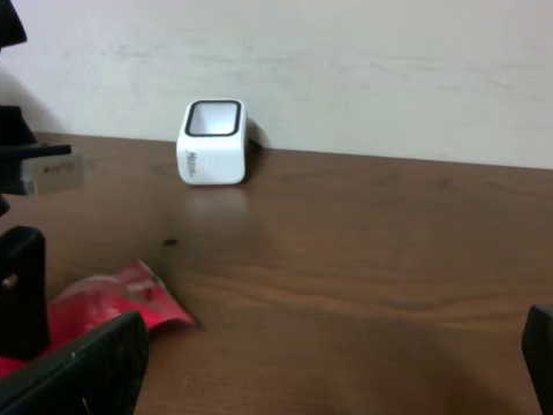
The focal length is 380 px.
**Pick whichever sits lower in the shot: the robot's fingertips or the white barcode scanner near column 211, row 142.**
the robot's fingertips

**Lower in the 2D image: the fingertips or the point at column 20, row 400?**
the point at column 20, row 400

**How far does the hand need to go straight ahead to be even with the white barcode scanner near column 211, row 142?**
39.6 centimetres

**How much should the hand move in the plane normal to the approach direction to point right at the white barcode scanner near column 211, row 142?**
15.4 centimetres left / 5.3 centimetres down

